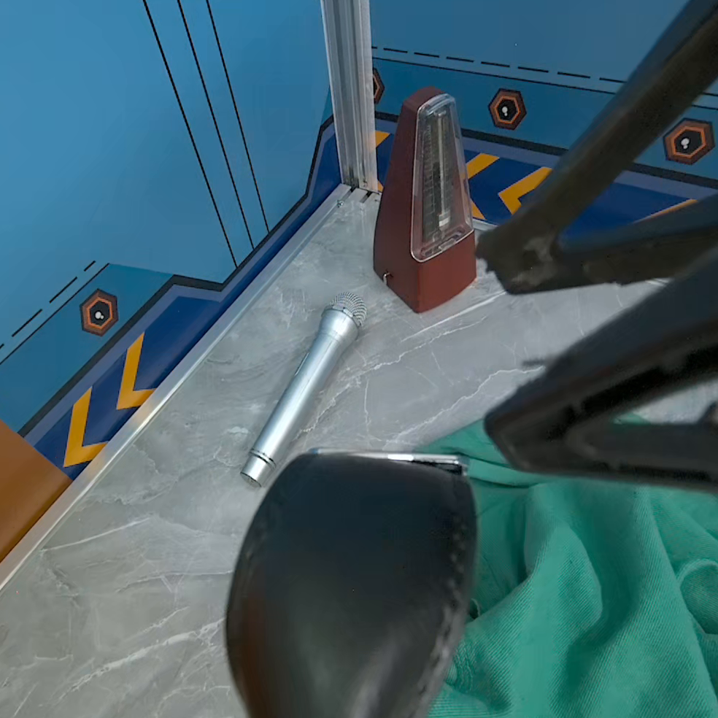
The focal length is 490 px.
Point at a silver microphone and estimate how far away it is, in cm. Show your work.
Pixel: (343, 317)
Endpoints: (254, 485), (355, 294)
Span in the image = √((355 − 254)² + (485 − 294)²) = 216 px
True span ≈ 23.8 cm
Depth = focal length × true span ÷ span in the image = 490 × 23.8 ÷ 216 = 54.0 cm
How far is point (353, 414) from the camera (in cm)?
53.2
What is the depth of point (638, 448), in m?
0.082
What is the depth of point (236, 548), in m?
0.472
